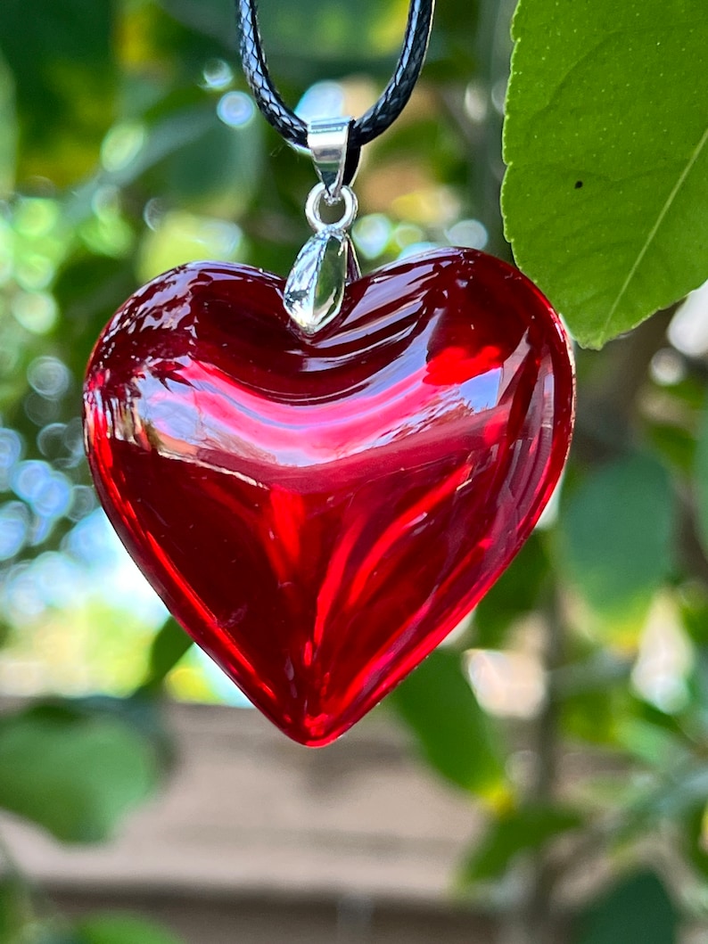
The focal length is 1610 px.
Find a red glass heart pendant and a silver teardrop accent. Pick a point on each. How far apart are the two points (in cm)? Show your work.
Red glass heart pendant: at (326, 464), depth ≈ 12.9 cm
Silver teardrop accent: at (318, 279), depth ≈ 13.1 cm
Offset across the image ≈ 1.5 cm
Depth offset = 13.1 − 12.9 = 0.2 cm
Straight-line distance = √(offset across the image² + depth offset²) = √(1.5² + 0.2²) = 1.5 cm
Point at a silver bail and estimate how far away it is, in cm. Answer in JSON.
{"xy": [330, 152], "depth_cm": 13.4}
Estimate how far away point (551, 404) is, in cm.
12.9
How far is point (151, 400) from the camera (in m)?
0.131
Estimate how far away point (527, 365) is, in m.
0.128
